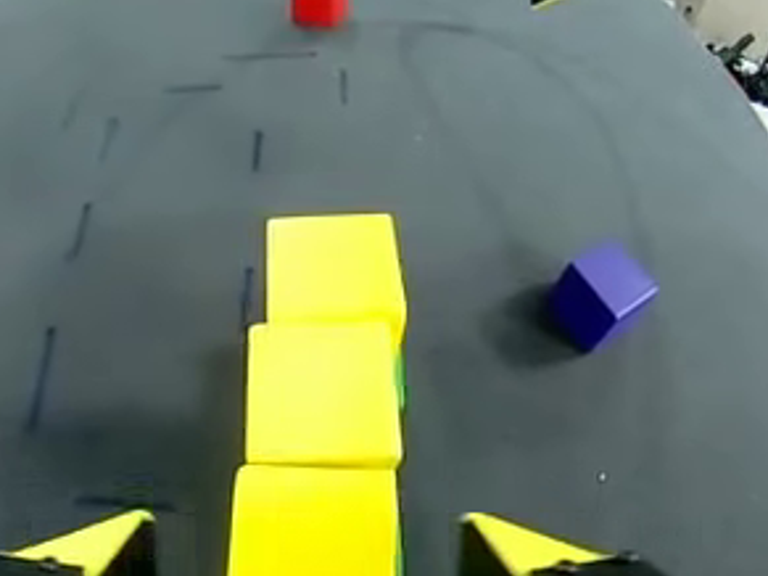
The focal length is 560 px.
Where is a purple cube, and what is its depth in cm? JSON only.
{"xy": [605, 286], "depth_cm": 19.6}
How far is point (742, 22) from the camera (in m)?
1.253
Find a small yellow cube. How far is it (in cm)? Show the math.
Pixel: (336, 273)
Endpoints: (267, 280), (402, 280)
Apparent size = 402 − 267 = 135 px
Physical size ≈ 3.1 cm
Distance = focal length × physical size ÷ apparent size = 560 × 3.1 ÷ 135 = 12.9 cm
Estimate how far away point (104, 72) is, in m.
0.325
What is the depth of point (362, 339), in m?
0.118
